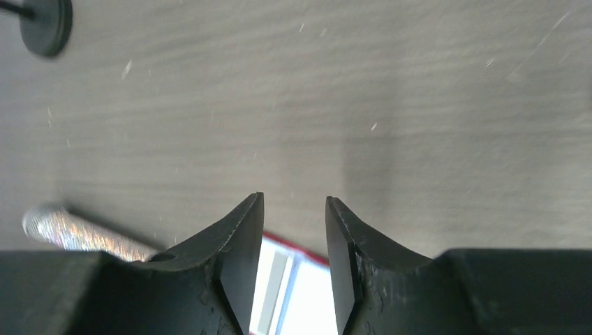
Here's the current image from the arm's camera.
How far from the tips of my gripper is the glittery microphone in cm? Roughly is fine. 39 cm.
